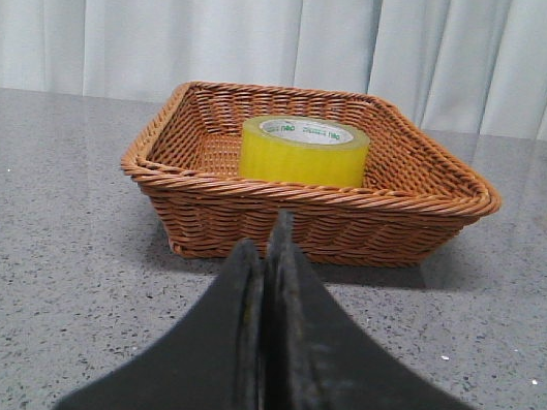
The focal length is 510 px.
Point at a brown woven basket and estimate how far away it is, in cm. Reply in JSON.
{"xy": [418, 197], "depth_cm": 30.3}
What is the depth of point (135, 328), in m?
0.264
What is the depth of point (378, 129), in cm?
54.5
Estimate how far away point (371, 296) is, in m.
0.315
